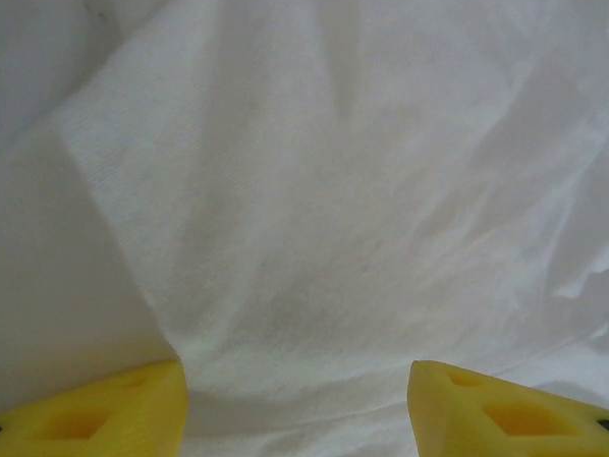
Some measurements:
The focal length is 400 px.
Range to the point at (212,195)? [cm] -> 9.4
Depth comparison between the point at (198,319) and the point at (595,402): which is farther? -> point at (595,402)
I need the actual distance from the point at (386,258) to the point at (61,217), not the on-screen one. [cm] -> 8.8
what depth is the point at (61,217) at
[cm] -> 7.9
